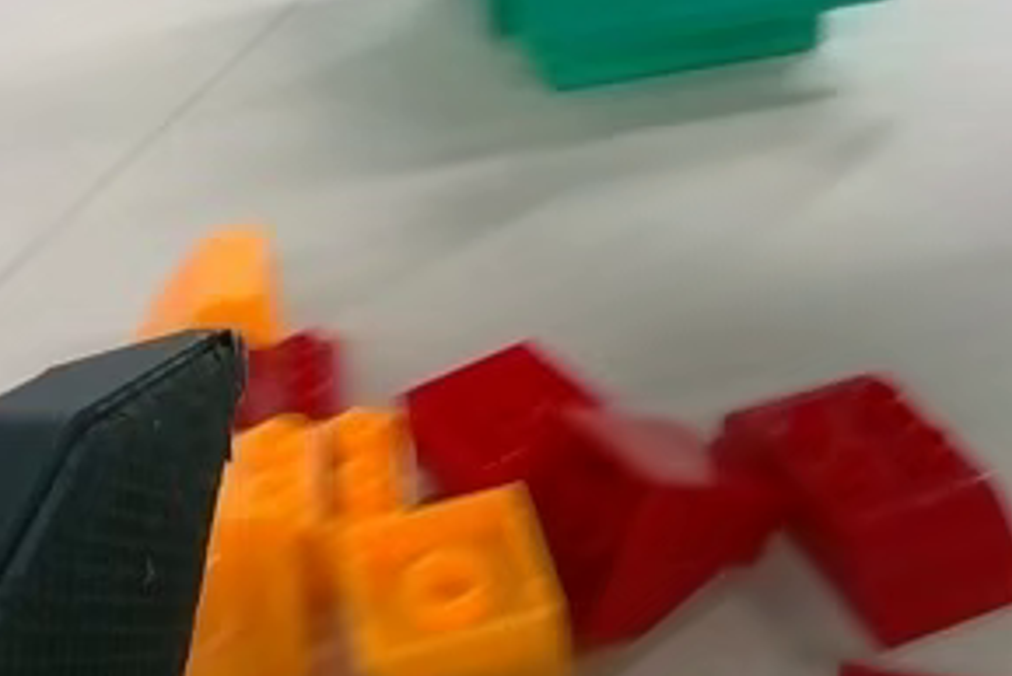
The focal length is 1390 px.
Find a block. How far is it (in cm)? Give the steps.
Position in the image: (887, 502)
Edge pixels: (793, 396), (979, 615)
Apparent size = sqrt((979 - 793)^2 + (615 - 396)^2) = 287 px
Real size ≈ 5.1 cm
Depth = focal length * real size / apparent size = 1390 * 5.1 / 287 = 24.7 cm
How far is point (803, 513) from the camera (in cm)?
24.7
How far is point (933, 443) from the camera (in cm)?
25.0
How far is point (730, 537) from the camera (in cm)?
24.7
